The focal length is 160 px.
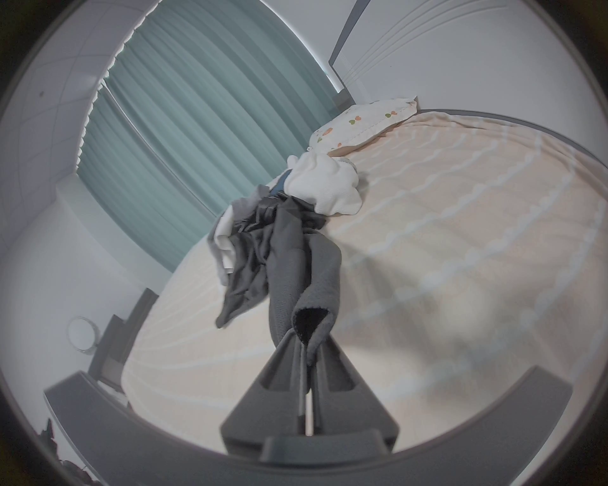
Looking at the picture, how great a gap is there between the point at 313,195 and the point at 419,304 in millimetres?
240

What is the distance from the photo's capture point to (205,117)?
1.11 metres

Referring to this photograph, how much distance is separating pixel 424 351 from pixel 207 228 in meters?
2.19

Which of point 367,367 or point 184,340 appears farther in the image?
point 184,340

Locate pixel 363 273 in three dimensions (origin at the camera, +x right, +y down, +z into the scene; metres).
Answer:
(0.073, 0.036, 0.190)

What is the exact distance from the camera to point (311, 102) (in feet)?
3.64

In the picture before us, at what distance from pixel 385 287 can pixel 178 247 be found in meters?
2.69

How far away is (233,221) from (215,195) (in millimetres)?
1515

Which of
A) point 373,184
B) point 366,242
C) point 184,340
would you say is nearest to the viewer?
point 366,242

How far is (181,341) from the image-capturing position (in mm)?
350

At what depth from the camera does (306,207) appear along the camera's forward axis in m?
0.33

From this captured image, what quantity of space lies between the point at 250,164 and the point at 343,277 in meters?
1.56

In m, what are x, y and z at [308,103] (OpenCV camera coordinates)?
(0.043, -1.169, 1.118)

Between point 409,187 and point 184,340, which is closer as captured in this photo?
point 409,187

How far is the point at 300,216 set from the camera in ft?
1.02

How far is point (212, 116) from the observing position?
3.661ft

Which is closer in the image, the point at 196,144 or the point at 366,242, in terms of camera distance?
the point at 366,242

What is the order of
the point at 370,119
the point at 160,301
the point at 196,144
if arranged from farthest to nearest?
the point at 196,144 → the point at 160,301 → the point at 370,119

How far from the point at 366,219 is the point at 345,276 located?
10.6 centimetres

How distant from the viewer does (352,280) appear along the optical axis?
0.636 ft

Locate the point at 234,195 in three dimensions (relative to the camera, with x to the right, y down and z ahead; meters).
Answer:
(-0.718, -0.505, 1.610)

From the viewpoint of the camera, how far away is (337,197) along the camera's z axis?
0.911 ft

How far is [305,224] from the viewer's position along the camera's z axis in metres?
0.32
